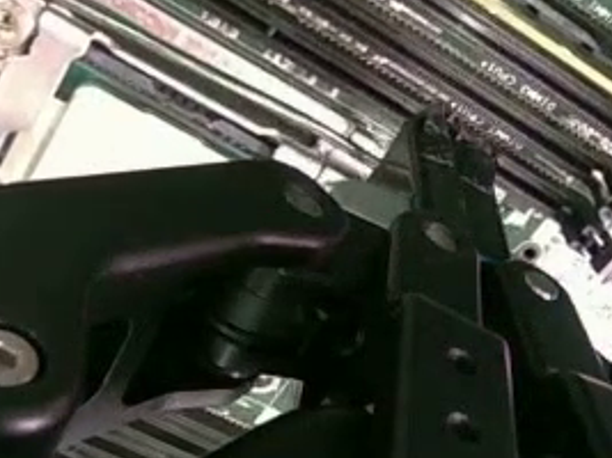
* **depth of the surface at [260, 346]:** 11.2 cm
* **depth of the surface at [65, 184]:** 9.7 cm
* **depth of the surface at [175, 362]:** 11.0 cm
